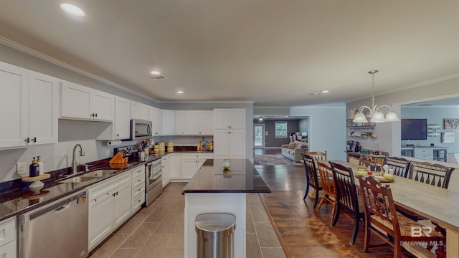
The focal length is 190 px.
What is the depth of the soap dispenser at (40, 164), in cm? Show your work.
Edges: (39, 156), (42, 174)
Actual size: about 20.4 cm
Apparent size = sqrt((42 - 39)^2 + (174 - 156)^2) = 18 px
Depth = focal length * actual size / apparent size = 190 * 20.4 / 18 = 215.3 cm
